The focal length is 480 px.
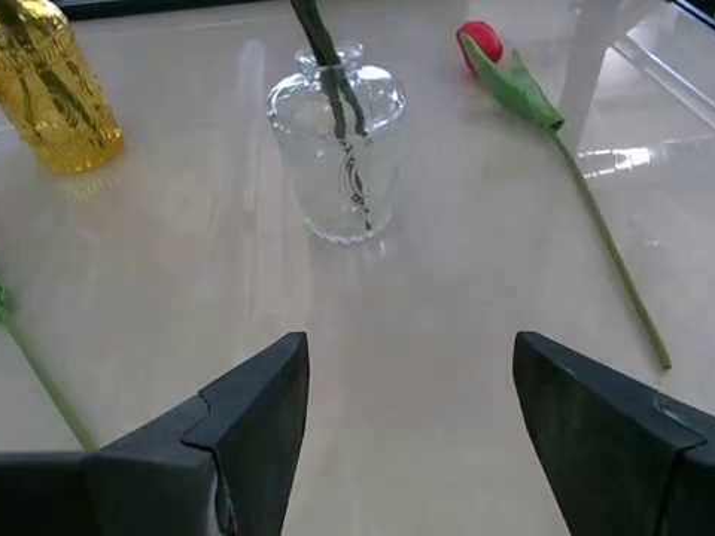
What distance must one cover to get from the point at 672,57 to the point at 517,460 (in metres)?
0.400

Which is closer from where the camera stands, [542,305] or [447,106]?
[542,305]

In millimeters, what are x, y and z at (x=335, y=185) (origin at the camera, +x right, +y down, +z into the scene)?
(-10, -40, 237)

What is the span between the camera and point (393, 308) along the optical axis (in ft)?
0.826

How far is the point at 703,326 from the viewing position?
0.230 meters

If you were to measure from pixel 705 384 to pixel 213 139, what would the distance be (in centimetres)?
34.8

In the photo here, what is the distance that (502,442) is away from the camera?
0.200m

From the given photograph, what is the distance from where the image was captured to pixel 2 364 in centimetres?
24.5

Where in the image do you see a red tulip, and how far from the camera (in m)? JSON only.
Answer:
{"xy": [483, 43], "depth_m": 0.391}

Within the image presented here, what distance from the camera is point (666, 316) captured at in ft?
0.774

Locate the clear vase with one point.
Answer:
(335, 151)

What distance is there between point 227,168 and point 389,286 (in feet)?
0.529

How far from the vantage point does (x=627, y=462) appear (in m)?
0.066

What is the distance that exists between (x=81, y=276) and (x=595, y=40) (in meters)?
0.470

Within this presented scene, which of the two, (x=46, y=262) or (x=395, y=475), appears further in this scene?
(x=46, y=262)

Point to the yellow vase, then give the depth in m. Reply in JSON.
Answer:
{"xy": [42, 90], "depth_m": 0.317}

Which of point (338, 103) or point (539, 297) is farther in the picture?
point (539, 297)

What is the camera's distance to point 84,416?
0.728ft

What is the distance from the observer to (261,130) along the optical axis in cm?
37.9

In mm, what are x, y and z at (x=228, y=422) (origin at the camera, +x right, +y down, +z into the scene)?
(-18, 21, 67)
